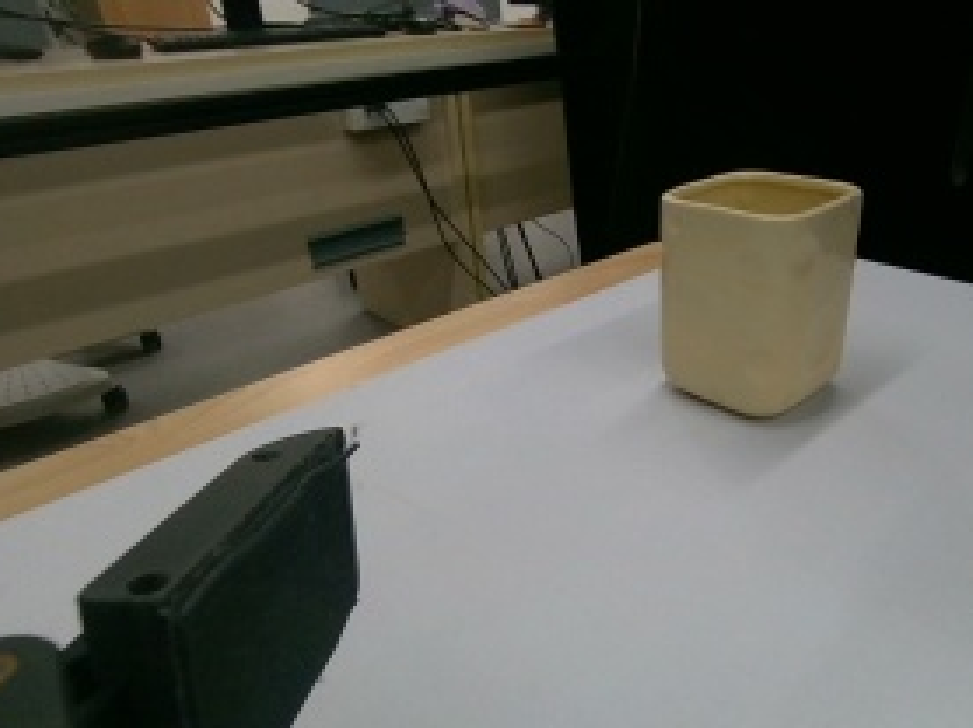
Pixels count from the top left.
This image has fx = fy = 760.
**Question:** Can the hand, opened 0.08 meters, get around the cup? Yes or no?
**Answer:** No

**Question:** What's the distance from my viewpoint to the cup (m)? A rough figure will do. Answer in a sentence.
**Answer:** Looking through the camera, the cup is about 0.36 meters away.

